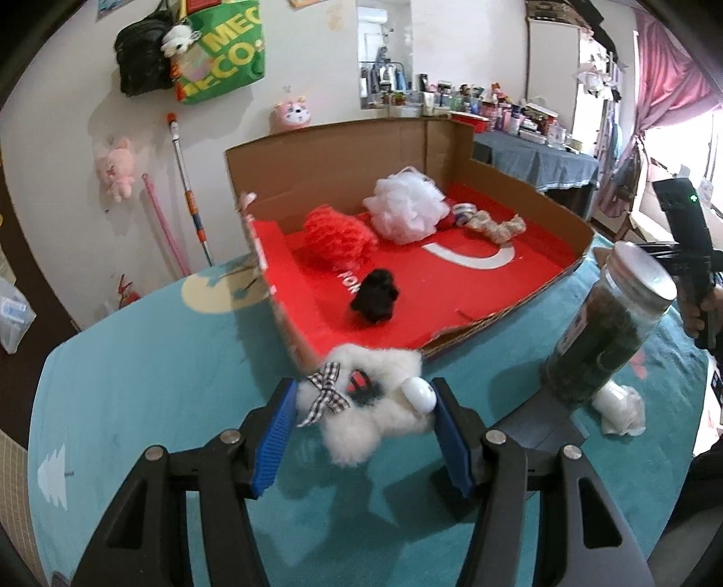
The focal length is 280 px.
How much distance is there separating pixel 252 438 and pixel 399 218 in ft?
0.871

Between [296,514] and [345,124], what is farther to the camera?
[345,124]

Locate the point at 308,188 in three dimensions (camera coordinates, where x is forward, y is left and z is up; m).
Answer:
(0.325, 0.069, 0.160)

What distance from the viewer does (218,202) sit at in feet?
3.344

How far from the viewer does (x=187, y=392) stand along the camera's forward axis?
7.77 inches

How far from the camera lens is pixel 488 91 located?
1122 millimetres

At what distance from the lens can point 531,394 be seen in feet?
0.610

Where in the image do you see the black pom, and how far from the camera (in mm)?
(376, 296), 225 mm

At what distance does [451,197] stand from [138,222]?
1.208m

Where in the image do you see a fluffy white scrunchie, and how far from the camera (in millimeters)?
(368, 402), 117 millimeters

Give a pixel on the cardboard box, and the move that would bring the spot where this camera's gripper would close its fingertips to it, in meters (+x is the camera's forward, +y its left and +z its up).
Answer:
(335, 163), offset (0.190, 0.035, 0.228)

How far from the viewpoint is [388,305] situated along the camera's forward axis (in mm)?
228

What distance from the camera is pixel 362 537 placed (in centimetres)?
12.6

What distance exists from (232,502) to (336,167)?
1.187 ft

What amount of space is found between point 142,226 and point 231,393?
45.97 inches

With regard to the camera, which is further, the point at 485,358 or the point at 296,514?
the point at 485,358

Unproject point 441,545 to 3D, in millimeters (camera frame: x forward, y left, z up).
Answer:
(118, -48, -140)

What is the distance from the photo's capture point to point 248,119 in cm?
84.8

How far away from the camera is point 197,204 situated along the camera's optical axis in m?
0.974

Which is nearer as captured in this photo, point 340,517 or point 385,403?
point 385,403
